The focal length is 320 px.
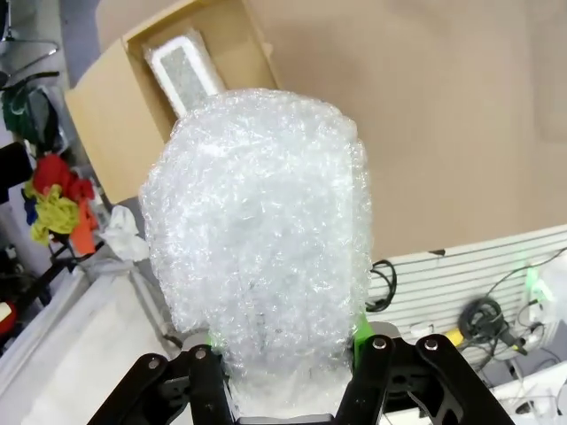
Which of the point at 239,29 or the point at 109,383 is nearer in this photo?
the point at 239,29

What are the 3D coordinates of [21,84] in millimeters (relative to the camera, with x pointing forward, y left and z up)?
(1178, 1396, 706)

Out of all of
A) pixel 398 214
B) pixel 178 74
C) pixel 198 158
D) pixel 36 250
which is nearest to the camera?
pixel 198 158

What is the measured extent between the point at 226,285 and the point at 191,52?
1.411ft

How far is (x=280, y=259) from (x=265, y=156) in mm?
31

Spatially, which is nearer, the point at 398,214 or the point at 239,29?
the point at 239,29

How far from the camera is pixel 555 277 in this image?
2.216 feet

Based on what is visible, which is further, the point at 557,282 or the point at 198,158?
the point at 557,282

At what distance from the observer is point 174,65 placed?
0.422 metres

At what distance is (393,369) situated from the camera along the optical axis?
0.097 meters

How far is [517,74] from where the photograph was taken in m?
0.428

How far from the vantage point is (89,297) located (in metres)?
1.531

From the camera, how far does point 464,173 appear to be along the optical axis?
20.24 inches

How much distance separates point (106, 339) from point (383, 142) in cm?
156.5

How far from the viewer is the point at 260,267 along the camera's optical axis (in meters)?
0.096

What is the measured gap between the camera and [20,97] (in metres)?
1.178

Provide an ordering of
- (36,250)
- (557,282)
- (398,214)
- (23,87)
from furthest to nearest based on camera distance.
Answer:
(36,250), (23,87), (557,282), (398,214)

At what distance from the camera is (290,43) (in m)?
0.454

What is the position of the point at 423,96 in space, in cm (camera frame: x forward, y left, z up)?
(46.8, -22.5, 19.9)

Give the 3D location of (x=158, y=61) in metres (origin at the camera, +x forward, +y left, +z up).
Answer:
(0.419, 0.192, 0.235)

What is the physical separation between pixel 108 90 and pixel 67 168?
4.048ft

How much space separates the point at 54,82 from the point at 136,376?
183.8 cm

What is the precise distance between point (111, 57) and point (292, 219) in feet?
1.563
